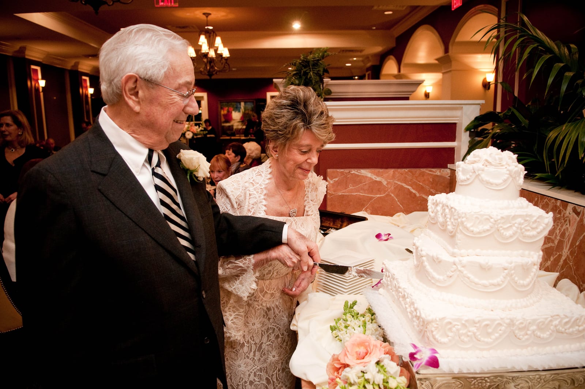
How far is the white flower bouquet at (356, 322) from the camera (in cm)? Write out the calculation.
Endpoints: (330, 329), (383, 329)
True size ≈ 19.3 cm
Apparent size = 383 - 330 = 53 px
Focal length ≈ 390 px
Distance = focal length × true size / apparent size = 390 × 19.3 / 53 = 142.0 cm
